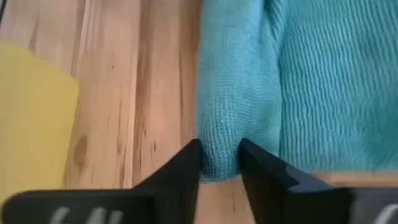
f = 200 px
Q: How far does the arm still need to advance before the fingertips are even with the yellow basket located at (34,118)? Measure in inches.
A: 2.4 in
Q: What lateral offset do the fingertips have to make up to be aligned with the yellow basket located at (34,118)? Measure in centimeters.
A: 15.4 cm left
